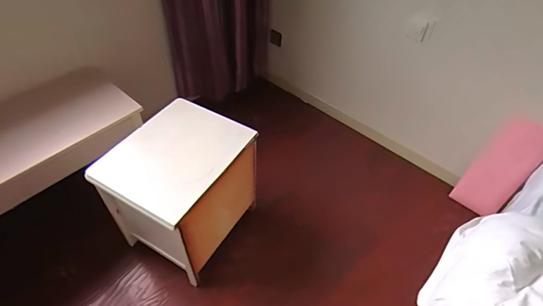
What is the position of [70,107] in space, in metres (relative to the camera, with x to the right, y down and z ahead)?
(-0.826, -0.186, 1.397)

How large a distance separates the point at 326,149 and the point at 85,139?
4.419 feet

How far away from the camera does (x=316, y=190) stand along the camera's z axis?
2009 mm

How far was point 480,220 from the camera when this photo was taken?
106.5cm

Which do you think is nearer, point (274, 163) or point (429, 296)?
point (429, 296)

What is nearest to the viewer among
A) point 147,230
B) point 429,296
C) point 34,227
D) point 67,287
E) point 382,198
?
point 429,296

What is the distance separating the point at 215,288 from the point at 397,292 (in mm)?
746

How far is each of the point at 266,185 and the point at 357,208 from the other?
0.567 metres

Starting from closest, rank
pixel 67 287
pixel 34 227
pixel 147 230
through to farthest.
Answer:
pixel 147 230, pixel 34 227, pixel 67 287

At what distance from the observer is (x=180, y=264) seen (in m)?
1.335

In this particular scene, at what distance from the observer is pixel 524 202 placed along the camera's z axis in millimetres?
1150

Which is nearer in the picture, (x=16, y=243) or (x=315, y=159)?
(x=16, y=243)

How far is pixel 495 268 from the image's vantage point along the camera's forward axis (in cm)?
88.7

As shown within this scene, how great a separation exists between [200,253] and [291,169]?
904 mm

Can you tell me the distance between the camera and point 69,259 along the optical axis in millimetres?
1603

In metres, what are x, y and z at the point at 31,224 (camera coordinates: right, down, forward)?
(-1.033, 0.307, 1.459)

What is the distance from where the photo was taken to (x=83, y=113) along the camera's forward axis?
53.71 inches

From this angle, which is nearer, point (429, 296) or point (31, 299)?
point (429, 296)

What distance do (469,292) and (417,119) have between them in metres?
1.445

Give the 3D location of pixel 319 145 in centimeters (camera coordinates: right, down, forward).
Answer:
(30.0, -4.5, 211.6)

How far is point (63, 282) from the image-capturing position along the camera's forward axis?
1.636 meters

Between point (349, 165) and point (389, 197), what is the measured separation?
0.318 metres

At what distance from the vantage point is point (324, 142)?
6.986 feet
